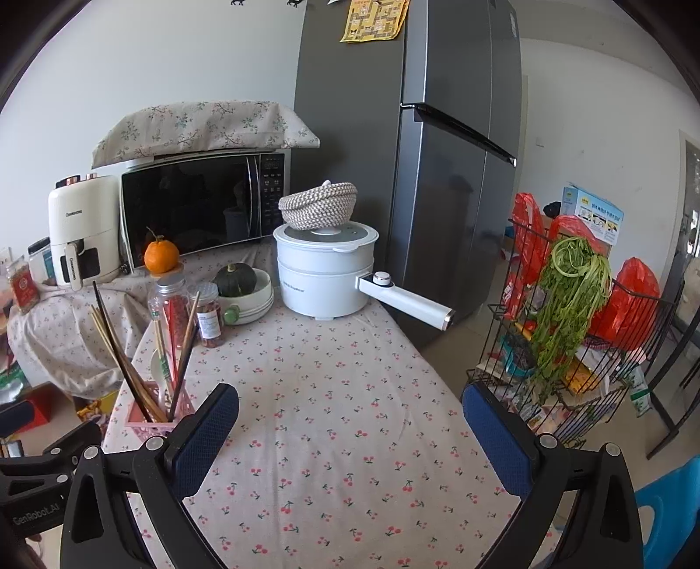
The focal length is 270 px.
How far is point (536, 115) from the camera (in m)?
1.699
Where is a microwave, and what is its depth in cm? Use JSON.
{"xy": [210, 200], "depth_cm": 57.5}
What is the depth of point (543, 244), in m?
0.369
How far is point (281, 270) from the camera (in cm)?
58.2
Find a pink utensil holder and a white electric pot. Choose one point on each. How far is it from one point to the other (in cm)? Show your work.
Pink utensil holder: at (144, 429), depth ≈ 21.5 cm
White electric pot: at (327, 279), depth ≈ 54.1 cm
Difference across the image ≈ 26.9 cm
Depth difference = 54.1 − 21.5 = 32.6 cm
Distance = √(difference across the image² + depth difference²) = √(26.9² + 32.6²) = 42.3 cm
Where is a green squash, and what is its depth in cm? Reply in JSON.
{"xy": [236, 279], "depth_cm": 54.0}
